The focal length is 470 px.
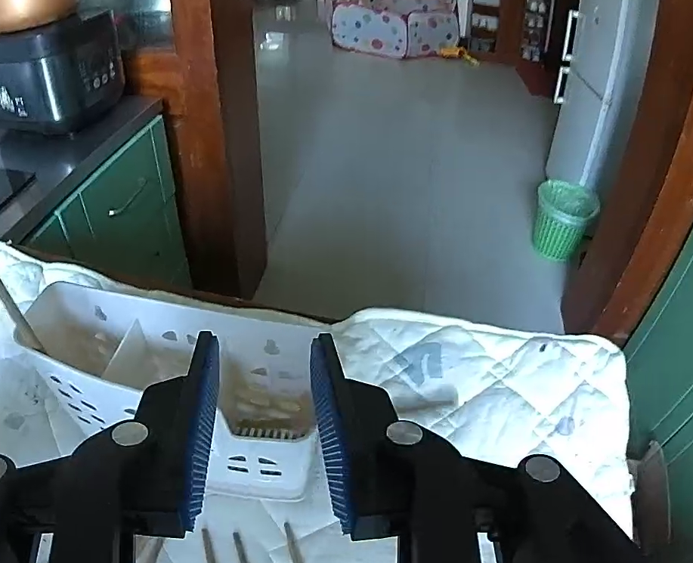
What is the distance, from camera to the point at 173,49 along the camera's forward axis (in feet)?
2.89

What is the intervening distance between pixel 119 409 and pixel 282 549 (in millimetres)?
156

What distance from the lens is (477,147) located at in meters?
2.44

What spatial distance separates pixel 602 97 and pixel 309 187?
4.352ft

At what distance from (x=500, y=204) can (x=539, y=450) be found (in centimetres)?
184.3

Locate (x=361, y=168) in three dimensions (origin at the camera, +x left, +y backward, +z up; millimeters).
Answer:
(-80, -2197, 536)

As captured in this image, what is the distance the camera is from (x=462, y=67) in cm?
344.0

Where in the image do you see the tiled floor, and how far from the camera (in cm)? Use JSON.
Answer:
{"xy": [382, 171], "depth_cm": 219.3}

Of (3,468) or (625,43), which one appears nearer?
(3,468)

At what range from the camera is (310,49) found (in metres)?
3.56

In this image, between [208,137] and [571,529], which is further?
[208,137]

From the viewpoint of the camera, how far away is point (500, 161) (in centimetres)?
234.7

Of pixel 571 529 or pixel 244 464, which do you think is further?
pixel 244 464

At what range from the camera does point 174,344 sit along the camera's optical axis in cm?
28.9

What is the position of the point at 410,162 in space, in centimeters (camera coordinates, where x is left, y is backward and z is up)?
(-33.2, -226.9, 58.2)

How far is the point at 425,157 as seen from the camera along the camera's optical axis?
91.20 inches

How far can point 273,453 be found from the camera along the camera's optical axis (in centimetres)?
26.6

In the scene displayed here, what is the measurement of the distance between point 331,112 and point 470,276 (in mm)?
1459
